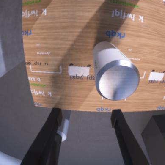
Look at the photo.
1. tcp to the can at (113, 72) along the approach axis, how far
Along the tool axis, the can at (113, 72) sits beyond the tool tip by 1.5 cm.
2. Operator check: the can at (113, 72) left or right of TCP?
With respect to the fingers, the can at (113, 72) is located on the right.
